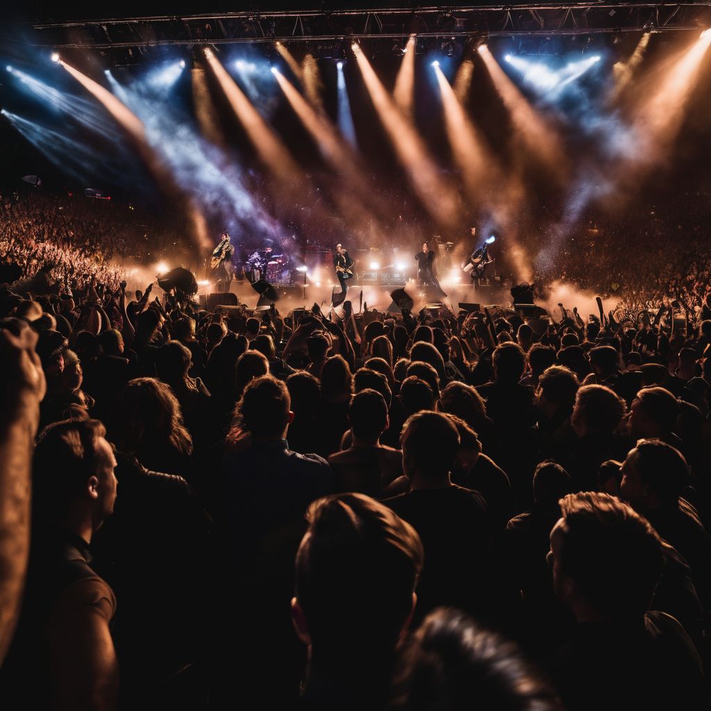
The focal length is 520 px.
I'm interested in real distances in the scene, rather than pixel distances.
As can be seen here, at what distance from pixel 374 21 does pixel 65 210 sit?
1251 centimetres

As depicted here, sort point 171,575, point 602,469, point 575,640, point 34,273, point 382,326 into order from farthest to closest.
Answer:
point 34,273 → point 382,326 → point 602,469 → point 171,575 → point 575,640

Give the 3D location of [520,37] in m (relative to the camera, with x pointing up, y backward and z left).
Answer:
(8.77, -14.27, -4.54)

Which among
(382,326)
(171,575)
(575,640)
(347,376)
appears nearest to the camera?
(575,640)

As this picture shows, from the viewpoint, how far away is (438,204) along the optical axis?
91.2ft

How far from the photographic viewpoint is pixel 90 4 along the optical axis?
1332 centimetres

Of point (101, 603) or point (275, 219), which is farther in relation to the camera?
point (275, 219)

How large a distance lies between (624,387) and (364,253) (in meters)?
22.4

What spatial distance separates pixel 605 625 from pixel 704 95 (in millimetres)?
20907

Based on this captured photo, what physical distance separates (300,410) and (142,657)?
1627 millimetres

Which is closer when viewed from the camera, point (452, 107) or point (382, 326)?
point (382, 326)

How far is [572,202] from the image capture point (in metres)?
22.2

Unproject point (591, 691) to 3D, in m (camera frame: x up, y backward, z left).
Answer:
(-0.82, -1.26, -0.57)

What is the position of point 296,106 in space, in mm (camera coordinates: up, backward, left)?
(10110, -21047, 2383)

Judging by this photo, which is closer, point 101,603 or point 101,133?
point 101,603

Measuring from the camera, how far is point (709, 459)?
12.3 feet

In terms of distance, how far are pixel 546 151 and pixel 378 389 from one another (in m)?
21.5

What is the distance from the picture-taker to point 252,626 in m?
2.29

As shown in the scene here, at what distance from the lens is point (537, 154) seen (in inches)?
862

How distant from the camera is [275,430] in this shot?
2.46 meters

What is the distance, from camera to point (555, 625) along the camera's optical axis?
217 cm

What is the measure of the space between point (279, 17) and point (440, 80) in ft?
22.4

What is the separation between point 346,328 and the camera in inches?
354
